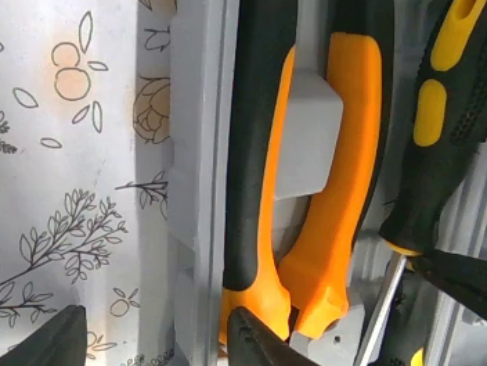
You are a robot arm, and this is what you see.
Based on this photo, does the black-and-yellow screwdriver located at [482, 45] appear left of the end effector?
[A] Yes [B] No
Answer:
[B]
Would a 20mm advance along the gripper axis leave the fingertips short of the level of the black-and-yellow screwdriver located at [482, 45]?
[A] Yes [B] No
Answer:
[A]
